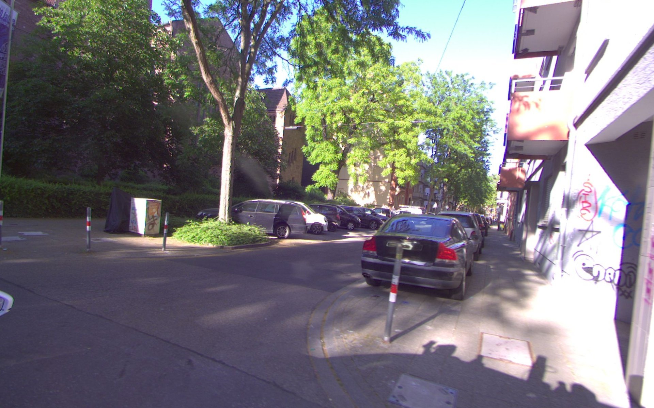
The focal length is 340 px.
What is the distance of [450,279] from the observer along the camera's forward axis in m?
5.24

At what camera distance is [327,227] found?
1742cm

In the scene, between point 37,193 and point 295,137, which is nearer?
point 37,193

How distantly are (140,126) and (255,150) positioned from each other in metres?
12.5

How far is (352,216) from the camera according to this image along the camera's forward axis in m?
22.0

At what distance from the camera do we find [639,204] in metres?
5.11

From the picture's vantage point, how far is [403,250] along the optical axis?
18.4ft

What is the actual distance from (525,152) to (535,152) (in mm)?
271

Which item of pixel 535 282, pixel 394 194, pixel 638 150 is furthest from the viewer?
pixel 394 194

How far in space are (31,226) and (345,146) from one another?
3427cm

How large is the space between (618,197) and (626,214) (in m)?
0.28

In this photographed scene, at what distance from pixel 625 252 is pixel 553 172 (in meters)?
4.31

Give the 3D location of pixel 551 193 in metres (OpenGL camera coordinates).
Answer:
(6.30, 0.54, -9.49)

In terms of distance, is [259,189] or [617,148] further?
[259,189]

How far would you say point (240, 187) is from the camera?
24044 millimetres

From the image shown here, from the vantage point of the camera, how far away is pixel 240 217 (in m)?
13.8

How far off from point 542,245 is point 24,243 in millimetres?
13302

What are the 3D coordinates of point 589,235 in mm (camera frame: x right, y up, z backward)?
(4466, -364, -5760)

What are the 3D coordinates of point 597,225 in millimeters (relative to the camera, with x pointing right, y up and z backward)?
(4491, -208, -5619)

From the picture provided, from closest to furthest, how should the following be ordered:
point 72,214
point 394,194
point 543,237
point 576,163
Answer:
1. point 576,163
2. point 543,237
3. point 72,214
4. point 394,194

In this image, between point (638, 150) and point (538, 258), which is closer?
point (638, 150)

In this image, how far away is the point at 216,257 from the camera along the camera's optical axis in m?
8.73

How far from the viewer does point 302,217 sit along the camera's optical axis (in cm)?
1425
